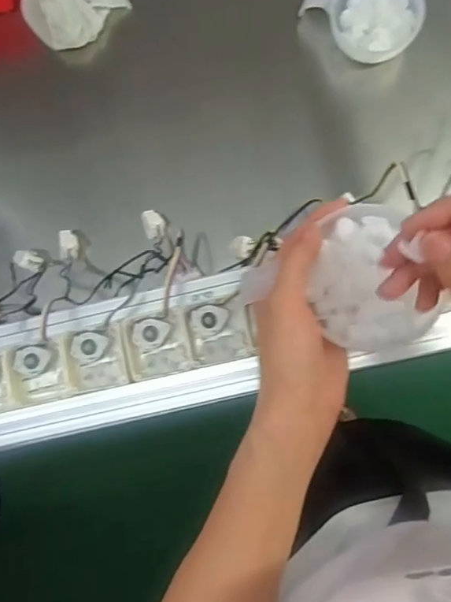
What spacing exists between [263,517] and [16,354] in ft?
0.820

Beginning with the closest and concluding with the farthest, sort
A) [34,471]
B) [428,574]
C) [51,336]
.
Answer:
1. [428,574]
2. [51,336]
3. [34,471]

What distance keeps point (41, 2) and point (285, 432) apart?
0.568 meters

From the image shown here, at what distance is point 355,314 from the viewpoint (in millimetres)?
342

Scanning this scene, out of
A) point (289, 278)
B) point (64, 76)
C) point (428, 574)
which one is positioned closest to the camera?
point (428, 574)

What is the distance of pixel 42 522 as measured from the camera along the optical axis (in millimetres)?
1316

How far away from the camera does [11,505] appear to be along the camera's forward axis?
1295 mm

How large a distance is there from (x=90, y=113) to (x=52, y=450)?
87.2cm

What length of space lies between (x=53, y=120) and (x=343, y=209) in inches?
28.36

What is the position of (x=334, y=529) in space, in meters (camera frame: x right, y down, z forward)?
(0.092, 0.193, 0.436)

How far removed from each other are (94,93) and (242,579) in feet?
2.840

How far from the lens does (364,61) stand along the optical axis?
1.911 ft

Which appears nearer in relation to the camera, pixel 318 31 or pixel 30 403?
pixel 30 403

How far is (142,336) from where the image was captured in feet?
1.419

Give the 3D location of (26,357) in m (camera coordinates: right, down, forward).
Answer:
(-0.169, 0.048, 0.435)

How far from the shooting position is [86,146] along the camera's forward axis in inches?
37.77

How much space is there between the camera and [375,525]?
41.5 cm

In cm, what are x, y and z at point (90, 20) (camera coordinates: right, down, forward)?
(-16.1, -33.4, 60.5)

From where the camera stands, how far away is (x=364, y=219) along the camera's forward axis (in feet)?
1.113

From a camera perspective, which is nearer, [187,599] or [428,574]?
[428,574]

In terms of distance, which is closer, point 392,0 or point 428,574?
point 428,574

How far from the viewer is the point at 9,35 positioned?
0.765m

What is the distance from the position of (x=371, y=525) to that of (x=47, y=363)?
29.9 cm
